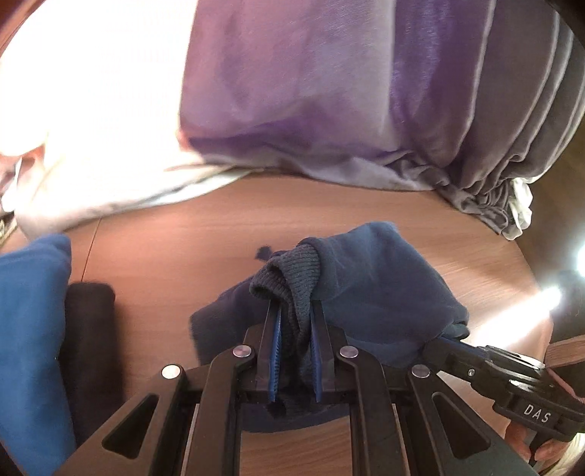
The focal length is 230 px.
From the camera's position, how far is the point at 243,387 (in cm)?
6.0

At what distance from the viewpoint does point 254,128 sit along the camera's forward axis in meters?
0.291

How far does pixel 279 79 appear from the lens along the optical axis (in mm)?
214

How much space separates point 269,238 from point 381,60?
26.1 centimetres

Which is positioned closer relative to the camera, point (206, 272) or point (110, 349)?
point (110, 349)

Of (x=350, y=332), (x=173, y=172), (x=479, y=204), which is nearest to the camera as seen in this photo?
(x=350, y=332)

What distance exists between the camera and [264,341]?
0.256 ft

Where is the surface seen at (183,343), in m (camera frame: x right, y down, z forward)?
(-0.102, 0.096, 0.184)

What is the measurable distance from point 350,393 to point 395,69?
40.3 centimetres

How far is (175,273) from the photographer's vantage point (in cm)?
22.7

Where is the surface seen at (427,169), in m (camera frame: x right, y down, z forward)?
(0.289, -0.151, 0.429)

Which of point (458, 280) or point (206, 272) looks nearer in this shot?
point (206, 272)

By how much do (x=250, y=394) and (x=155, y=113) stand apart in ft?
1.071

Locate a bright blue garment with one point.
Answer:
(27, 324)

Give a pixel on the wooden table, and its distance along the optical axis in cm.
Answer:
(191, 240), 25.9 cm

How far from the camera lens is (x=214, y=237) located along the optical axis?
10.60 inches

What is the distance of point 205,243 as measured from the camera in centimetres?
26.1

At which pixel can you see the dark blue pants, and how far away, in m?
(378, 290), 0.146 m

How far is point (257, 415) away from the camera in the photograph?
11.7cm

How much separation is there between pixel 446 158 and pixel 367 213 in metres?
0.236
